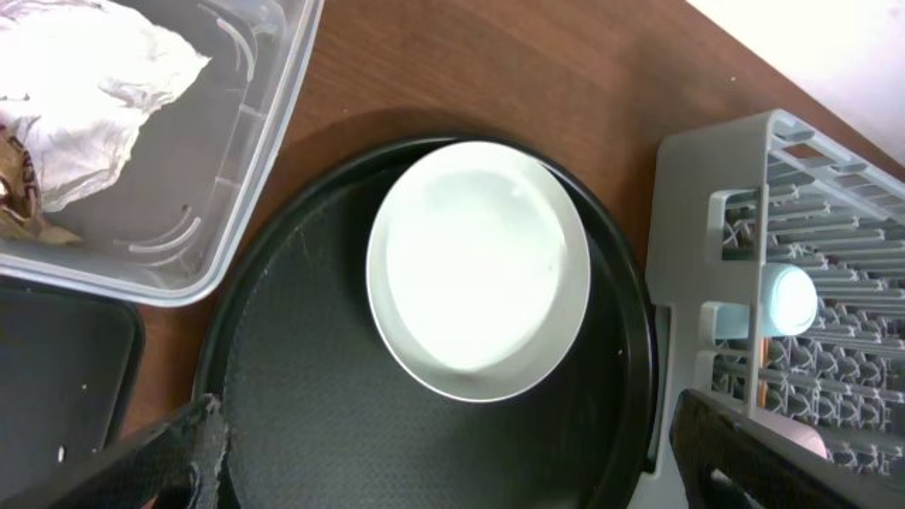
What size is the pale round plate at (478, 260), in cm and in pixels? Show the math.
Real size: about 18.9 cm
Edge pixels: (478, 142), (478, 400)
Size in the image = 400 - 142 = 258 px
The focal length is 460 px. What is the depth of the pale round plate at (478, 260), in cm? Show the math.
Depth = focal length * real size / size in the image = 460 * 18.9 / 258 = 33.7 cm
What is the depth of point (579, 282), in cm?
38.1
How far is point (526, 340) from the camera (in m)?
0.366
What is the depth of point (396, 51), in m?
0.336
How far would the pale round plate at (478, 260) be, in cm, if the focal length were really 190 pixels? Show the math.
Depth = focal length * real size / size in the image = 190 * 18.9 / 258 = 13.9 cm
